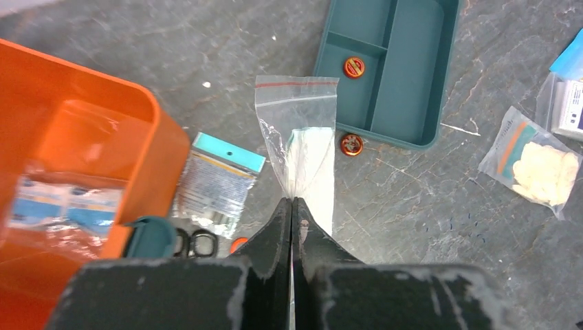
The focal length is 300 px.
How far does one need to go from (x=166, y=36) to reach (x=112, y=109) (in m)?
0.10

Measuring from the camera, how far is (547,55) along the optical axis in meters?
0.40

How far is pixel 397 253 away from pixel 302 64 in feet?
0.82

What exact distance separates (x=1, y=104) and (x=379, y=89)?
0.36 meters

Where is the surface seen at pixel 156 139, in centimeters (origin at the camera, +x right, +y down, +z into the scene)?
(-10.2, -1.9, 21.6)

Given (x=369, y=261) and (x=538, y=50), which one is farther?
(x=538, y=50)

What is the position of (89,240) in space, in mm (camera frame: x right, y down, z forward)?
(-207, 74, 294)

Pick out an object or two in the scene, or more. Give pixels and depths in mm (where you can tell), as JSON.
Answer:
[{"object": "clear plastic zip bag", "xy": [300, 130]}, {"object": "medicine kit", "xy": [75, 144], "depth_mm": 311}]

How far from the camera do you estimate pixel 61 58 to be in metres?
0.32

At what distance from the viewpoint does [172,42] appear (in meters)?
0.34

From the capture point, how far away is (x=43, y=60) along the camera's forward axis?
204 mm

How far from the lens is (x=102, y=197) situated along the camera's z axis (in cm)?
29.6

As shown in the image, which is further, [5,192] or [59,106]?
[59,106]

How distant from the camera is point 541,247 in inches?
14.62

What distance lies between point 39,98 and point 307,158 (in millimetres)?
293

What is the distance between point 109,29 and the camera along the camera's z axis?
1.088 ft

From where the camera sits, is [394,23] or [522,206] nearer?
[394,23]

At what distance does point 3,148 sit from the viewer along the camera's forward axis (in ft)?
0.90
